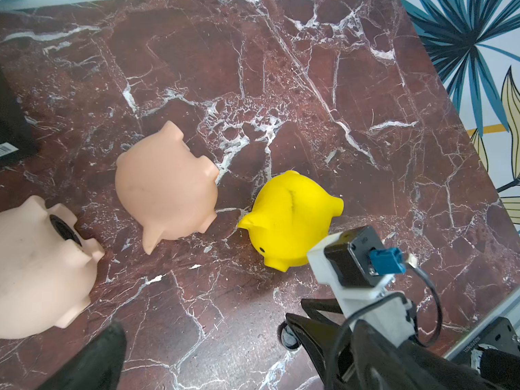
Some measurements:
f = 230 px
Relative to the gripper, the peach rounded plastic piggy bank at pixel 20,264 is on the left.
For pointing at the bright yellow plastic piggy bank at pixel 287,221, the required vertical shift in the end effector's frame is down.
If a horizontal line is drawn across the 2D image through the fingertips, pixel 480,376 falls below it.
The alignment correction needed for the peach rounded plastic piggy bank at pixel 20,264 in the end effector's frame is 18.0cm to the left and 4.2cm down.
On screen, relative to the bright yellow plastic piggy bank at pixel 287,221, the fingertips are lower.
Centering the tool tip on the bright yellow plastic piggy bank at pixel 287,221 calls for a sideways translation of 5.7cm to the right.
